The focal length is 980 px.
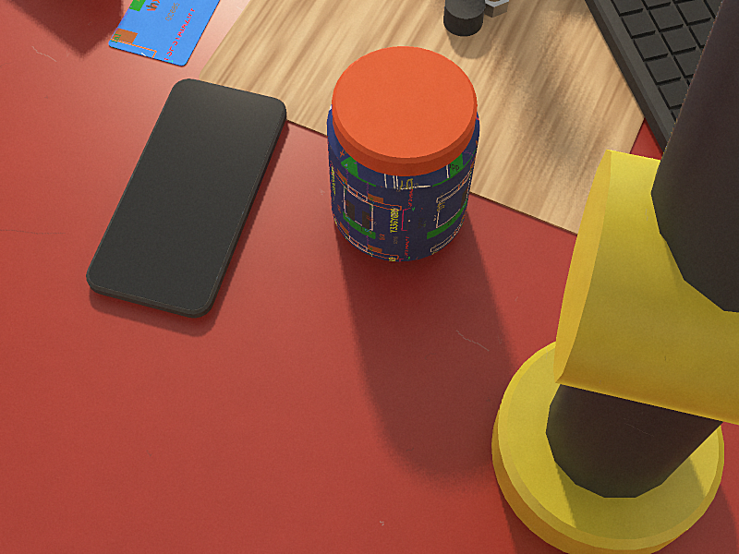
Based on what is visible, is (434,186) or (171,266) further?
(171,266)

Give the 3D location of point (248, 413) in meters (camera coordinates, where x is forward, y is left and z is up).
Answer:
(0.517, 0.064, -0.072)

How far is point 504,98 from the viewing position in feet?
2.001

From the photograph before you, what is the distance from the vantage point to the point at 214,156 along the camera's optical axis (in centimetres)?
57.9

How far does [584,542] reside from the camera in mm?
456

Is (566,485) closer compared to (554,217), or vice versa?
(566,485)

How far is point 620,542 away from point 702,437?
86 millimetres

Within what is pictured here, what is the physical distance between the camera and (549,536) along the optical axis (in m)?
0.473

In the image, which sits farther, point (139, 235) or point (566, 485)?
point (139, 235)

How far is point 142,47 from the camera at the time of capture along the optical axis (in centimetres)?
62.8

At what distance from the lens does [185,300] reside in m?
0.536

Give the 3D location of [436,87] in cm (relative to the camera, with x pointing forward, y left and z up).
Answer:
(48.7, -3.3, 9.4)

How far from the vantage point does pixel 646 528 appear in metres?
0.455

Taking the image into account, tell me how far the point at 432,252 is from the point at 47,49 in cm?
28.7

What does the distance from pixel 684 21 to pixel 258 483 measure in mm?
389

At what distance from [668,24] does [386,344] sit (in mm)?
277

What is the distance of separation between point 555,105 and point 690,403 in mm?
322

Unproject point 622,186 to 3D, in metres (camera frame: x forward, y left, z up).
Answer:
(0.311, -0.080, 0.029)

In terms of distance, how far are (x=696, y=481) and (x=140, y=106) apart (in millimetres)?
387

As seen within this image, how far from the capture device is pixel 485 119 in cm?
60.2

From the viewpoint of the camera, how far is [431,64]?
494 millimetres
